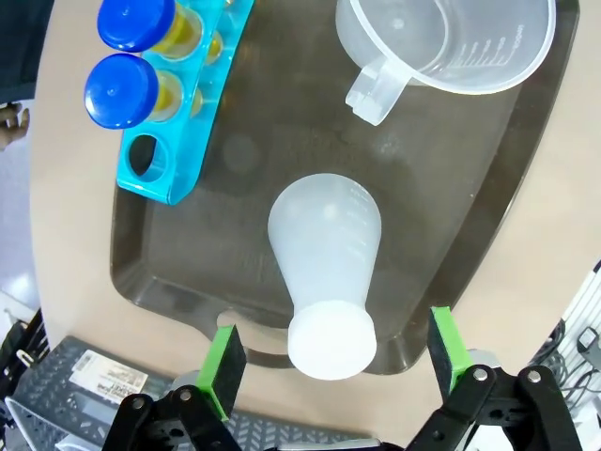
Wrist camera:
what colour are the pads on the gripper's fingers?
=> bright green
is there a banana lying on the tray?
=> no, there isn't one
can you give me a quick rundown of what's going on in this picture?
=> a robot gripper is lined up near a white capped, cone-shaped plastic bottle on a dark tray. a clear plastic jug and a blue rack holding blue-capped containers are also on the tray, which sits on a light tabletop. there's a grey basket with a label at the bottom left and some cables off to the right.
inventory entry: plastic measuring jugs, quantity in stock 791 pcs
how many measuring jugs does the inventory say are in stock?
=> 791 pcs
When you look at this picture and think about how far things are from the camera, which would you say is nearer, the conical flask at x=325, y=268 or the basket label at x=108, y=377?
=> the conical flask
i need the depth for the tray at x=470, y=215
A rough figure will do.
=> roughly 26 centimetres
